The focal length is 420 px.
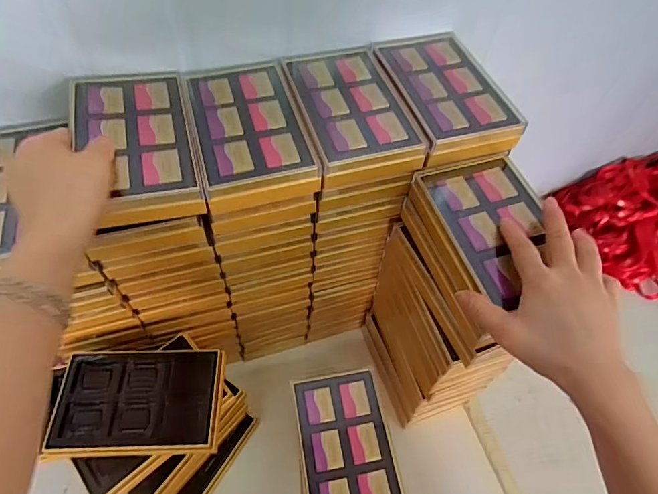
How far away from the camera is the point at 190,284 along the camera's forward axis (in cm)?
48.7

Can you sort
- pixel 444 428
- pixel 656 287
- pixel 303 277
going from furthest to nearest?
pixel 656 287
pixel 444 428
pixel 303 277

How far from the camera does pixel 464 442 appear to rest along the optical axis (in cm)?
63.7

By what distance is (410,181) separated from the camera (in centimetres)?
43.9

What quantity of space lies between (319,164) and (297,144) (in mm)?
32

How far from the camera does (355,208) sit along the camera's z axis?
454 mm

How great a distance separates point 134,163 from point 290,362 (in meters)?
0.477

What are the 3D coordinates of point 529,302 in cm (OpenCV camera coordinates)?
(15.3, 4.3, 32.2)

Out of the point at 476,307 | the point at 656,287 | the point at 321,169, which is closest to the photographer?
the point at 476,307

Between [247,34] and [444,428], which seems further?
[444,428]

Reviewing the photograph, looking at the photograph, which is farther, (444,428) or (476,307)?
(444,428)

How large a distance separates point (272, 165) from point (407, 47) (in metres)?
0.237

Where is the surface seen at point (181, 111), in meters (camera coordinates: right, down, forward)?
(-0.146, -0.134, 0.417)

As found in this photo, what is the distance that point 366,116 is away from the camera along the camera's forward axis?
424 millimetres

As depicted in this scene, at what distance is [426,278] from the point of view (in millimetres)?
449

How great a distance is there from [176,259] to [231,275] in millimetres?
71

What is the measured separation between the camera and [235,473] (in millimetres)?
578

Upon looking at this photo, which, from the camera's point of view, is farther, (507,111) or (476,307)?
(507,111)

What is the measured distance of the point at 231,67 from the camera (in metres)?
0.459

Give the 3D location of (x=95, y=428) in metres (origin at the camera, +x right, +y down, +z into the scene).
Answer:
(-0.245, 0.189, 0.441)

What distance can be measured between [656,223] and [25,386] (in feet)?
3.476

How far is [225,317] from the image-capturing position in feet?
1.836

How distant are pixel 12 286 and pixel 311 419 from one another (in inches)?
13.19
